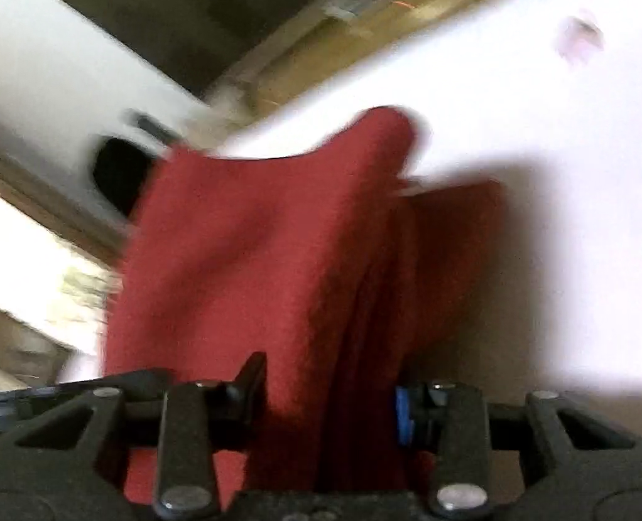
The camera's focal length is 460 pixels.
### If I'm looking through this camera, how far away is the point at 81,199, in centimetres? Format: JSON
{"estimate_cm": 270.6}

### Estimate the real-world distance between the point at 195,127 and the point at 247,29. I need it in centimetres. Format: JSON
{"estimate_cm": 66.1}

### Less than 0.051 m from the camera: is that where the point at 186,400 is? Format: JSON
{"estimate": false}

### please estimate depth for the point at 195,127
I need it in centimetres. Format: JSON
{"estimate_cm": 151.0}

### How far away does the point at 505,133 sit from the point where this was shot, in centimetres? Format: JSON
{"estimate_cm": 22.1}

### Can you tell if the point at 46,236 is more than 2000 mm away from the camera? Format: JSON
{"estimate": true}

